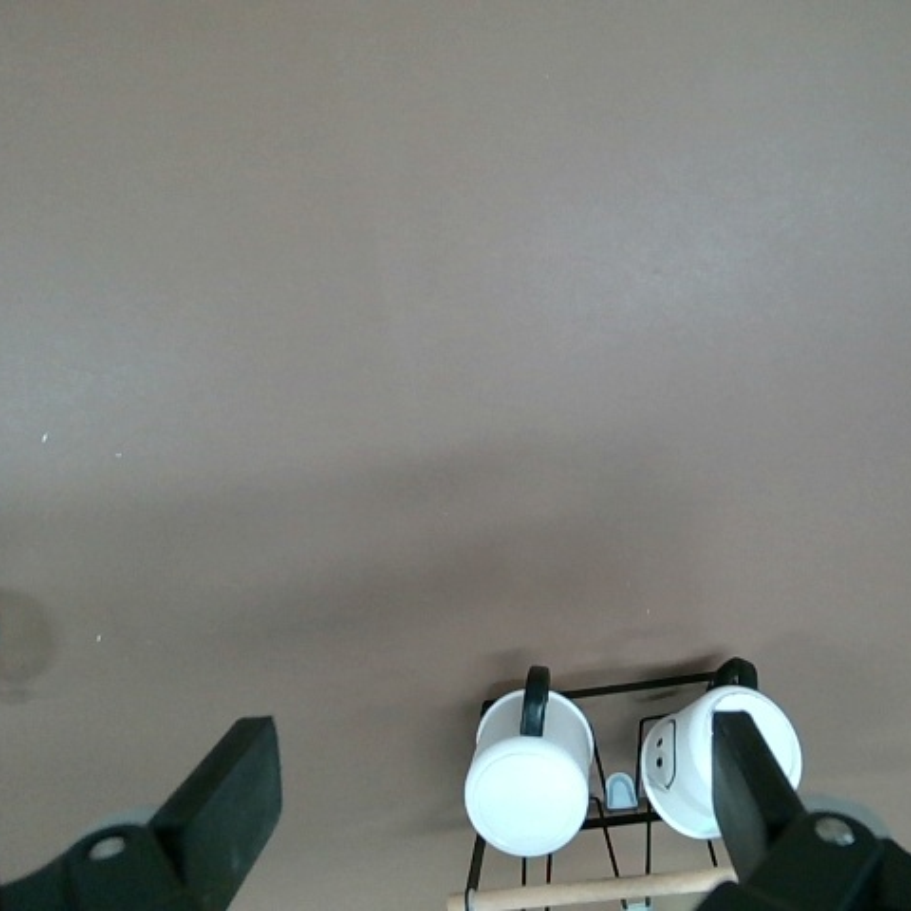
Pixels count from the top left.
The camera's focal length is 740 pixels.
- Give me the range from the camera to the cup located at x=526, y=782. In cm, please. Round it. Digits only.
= 51
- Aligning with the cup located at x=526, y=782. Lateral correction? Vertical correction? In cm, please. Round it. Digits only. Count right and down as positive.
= [0, 21]
